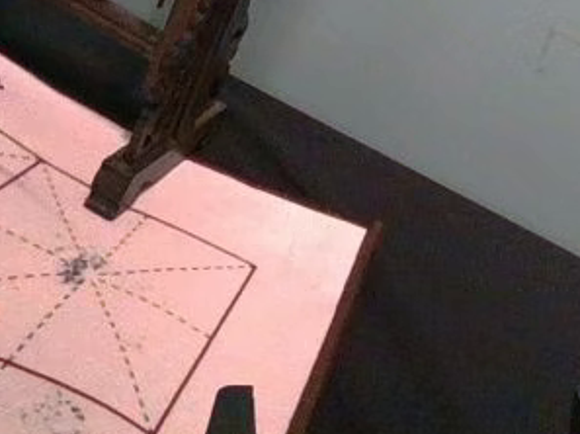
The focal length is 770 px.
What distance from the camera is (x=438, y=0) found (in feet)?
1.370

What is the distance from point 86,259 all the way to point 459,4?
0.245m

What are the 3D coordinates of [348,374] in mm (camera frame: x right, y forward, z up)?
(23, 302, -61)

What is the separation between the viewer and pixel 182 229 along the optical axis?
0.332 meters

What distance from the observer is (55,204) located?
316 millimetres

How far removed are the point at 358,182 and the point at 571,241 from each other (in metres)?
0.147

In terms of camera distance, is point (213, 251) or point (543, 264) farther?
point (543, 264)

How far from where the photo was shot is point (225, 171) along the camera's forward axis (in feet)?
1.240

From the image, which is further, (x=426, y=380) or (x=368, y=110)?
(x=368, y=110)

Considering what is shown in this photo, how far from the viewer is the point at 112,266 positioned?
0.300 meters

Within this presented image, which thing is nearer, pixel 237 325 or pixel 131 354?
pixel 131 354

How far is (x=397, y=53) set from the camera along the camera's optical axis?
0.437m

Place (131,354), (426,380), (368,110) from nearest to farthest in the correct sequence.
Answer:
1. (131,354)
2. (426,380)
3. (368,110)

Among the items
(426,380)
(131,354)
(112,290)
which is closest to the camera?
(131,354)

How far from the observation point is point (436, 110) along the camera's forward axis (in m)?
0.446

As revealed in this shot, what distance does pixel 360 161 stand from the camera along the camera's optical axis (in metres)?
0.440

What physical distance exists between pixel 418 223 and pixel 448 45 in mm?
104

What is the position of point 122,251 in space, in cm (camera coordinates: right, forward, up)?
(-6.4, 30.8, -1.3)

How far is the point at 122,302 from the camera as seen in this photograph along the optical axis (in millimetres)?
288

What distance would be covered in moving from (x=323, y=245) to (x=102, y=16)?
0.139 meters

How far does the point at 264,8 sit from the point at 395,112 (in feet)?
0.321

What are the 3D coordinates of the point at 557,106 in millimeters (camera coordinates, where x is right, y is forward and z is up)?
(154, 426, 63)

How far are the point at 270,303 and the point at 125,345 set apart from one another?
0.064 metres
